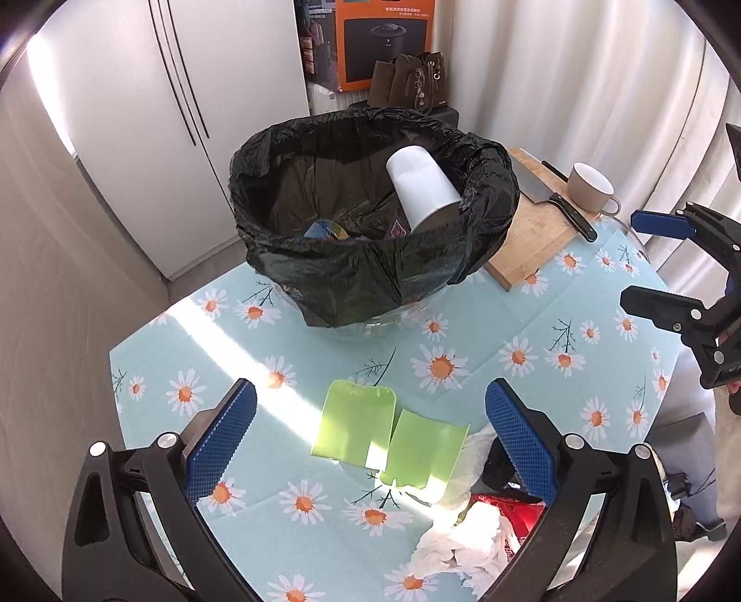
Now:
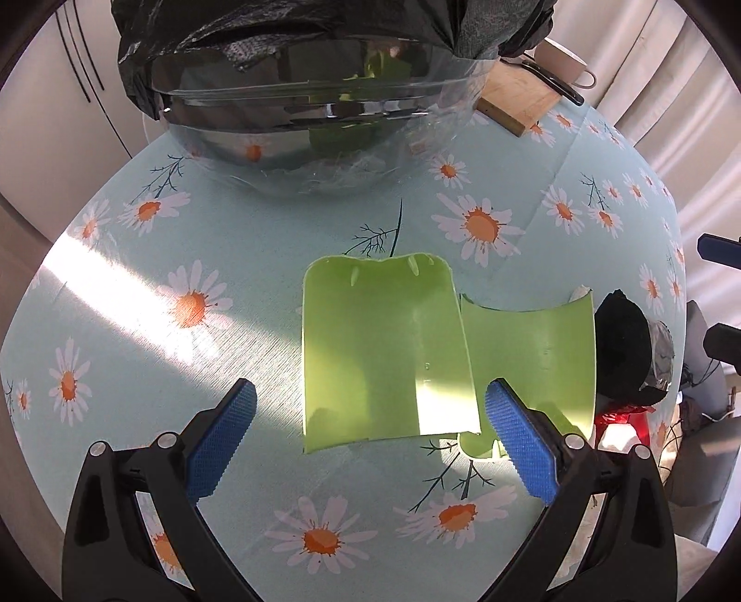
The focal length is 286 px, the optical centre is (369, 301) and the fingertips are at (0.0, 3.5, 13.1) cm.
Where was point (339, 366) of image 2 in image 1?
[337, 426]
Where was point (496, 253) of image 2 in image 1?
[443, 386]
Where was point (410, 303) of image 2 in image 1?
[374, 408]
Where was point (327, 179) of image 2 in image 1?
[353, 335]
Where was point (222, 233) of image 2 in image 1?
[298, 345]
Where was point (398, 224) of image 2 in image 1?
[389, 362]
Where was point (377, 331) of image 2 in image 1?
[357, 416]
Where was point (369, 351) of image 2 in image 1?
[353, 423]
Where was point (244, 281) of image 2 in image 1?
[305, 375]
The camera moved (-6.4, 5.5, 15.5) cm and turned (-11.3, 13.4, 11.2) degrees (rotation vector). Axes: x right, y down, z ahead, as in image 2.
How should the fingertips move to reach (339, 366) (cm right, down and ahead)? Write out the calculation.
In image 1: (337, 426)
Lens distortion: small
With the camera's turn undone = (337, 426) rotated by (11.3, -13.4, -11.2) degrees = (291, 378)
Parallax in x = 291 − 339 = -48 px
Pixels from centre = 291 − 369 = -78 px
Depth = (focal length × move right − pixels from centre × move ahead) ÷ parallax = (286 × (-6.4) − (-78) × 15.5) ÷ (-48) = (-1830.4 − (-1209)) ÷ (-48) = -621.4 ÷ (-48) = 12.9 cm
Right of the camera = (x − centre x) × depth ÷ focal length = (339 − 369) × 12.9 ÷ 286 = -1.4 cm
Down from the camera = (y − centre y) × depth ÷ focal length = (366 − 301) × 12.9 ÷ 286 = 2.9 cm
Offset = (right, down, depth) − fingertips = (-1.4, 2.9, 12.9) − (0.0, 3.5, 13.1) = (-1.4, -0.6, -0.2) cm
Between the fingers? yes
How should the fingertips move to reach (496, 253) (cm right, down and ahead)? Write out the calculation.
In image 1: (443, 386)
Lens distortion: small
With the camera's turn undone = (443, 386) rotated by (11.3, -13.4, -11.2) degrees = (382, 317)
Parallax in x = 382 − 496 = -114 px
Pixels from centre = 382 − 369 = 13 px
Depth = (focal length × move right − pixels from centre × move ahead) ÷ parallax = (286 × (-6.4) − 13 × 15.5) ÷ (-114) = (-1830.4 − 201.5) ÷ (-114) = -2031.9 ÷ (-114) = 17.8 cm
Right of the camera ≈ 8.6 cm
Down from the camera ≈ -3.2 cm
Offset = (right, down, depth) − fingertips = (8.6, -3.2, 17.8) − (0.0, 3.5, 13.1) = (8.6, -6.7, 4.7) cm
Between the fingers? no
